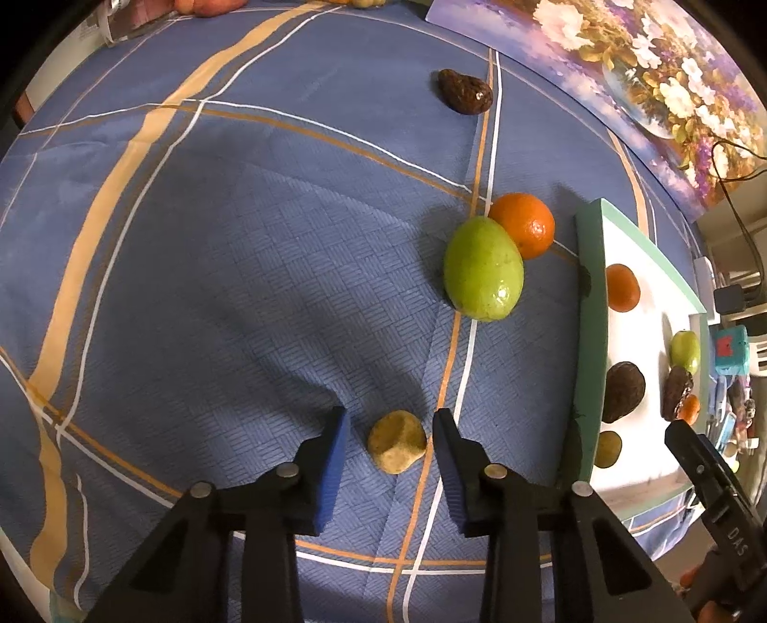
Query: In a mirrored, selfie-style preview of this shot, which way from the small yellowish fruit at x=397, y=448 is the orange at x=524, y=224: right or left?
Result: Left
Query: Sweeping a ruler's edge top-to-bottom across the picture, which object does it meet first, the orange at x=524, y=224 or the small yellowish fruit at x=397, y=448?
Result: The orange
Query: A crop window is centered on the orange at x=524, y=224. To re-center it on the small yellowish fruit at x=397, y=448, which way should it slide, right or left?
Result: Left
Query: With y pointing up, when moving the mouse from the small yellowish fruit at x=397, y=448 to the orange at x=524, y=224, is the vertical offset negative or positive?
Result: Positive
